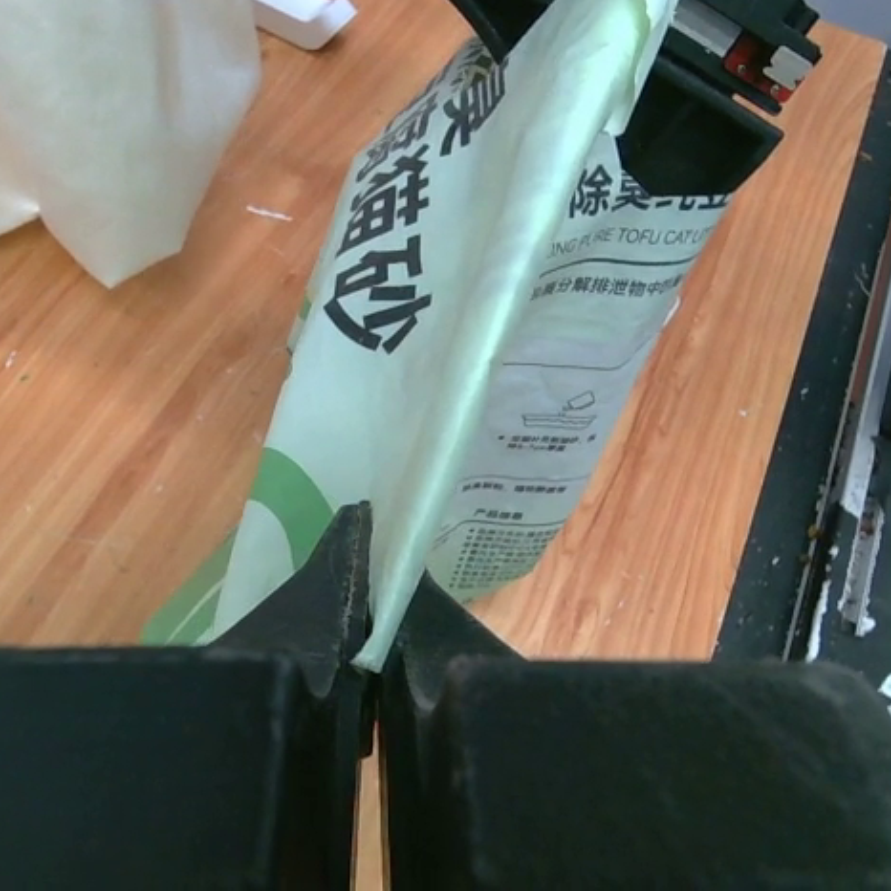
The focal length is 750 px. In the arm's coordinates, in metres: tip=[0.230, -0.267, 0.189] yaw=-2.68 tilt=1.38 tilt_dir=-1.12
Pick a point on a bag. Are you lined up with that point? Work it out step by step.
Bag: at (35, 98)
Spot straight below the gripper: (351, 695)
Gap right in the picture ≈ -0.130 m
Gap up in the picture ≈ 0.186 m
Picture right, in the arm's axes = (cos(yaw), sin(yaw)) = (cos(-2.68), sin(-2.68)) = (-0.895, -0.445)
Picture up, in the arm's axes = (-sin(yaw), cos(yaw)) = (0.445, -0.895)
Move = gap right * picture right + gap up * picture up = -0.130 * (-0.895, -0.445) + 0.186 * (0.445, -0.895) = (0.199, -0.109) m
Goal = tip + move = (0.230, -0.267) + (0.199, -0.109) = (0.429, -0.376) m
Length of the move = sqrt(0.199^2 + (-0.109)^2) = 0.227 m
Lined up (within 0.02 m)? 0.227 >= 0.02, so no
